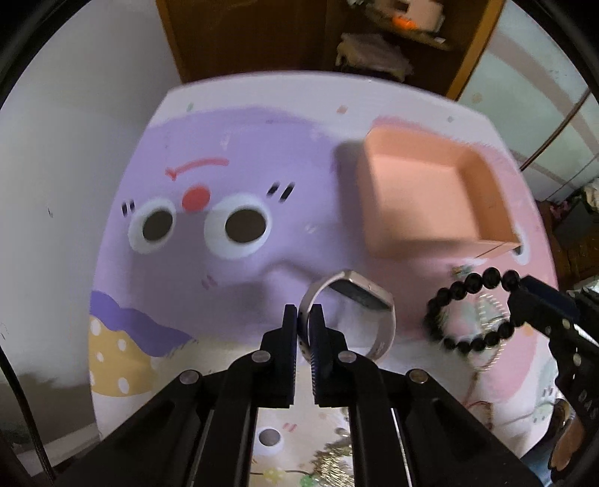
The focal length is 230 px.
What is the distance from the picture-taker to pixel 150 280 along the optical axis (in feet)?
0.646

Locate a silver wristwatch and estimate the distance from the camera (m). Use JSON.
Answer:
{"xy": [358, 296], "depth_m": 0.135}

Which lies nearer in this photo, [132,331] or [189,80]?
[132,331]

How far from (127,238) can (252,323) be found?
0.176 m

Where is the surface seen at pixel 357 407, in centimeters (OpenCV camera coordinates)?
(1.7, 4.4, 5.4)

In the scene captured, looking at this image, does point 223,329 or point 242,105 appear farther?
point 242,105

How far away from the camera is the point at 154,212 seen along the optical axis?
0.223m

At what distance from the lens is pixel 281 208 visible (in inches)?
8.87

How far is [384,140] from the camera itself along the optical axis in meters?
0.228

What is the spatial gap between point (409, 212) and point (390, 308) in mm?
142

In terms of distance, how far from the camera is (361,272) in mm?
205

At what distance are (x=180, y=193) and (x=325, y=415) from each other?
0.267m

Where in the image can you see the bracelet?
(471, 311)

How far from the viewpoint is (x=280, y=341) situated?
8.8 cm

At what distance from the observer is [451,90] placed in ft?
1.725

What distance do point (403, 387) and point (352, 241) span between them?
16.3 centimetres

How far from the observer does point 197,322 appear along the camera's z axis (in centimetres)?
18.5

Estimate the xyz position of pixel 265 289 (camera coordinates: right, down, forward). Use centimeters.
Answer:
(-2.9, 3.1, 19.8)

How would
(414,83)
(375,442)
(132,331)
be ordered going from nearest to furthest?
(375,442) < (132,331) < (414,83)
